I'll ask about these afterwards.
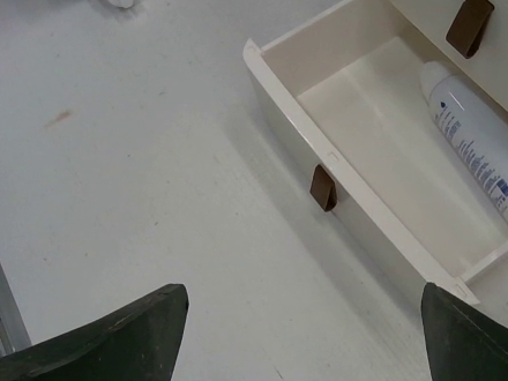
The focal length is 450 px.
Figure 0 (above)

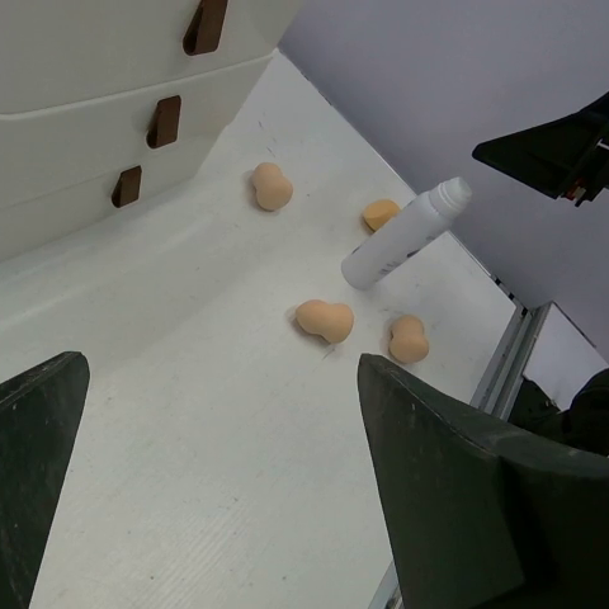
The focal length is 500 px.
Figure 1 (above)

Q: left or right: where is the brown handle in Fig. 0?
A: Right.
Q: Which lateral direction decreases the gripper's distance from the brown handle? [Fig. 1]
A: Left.
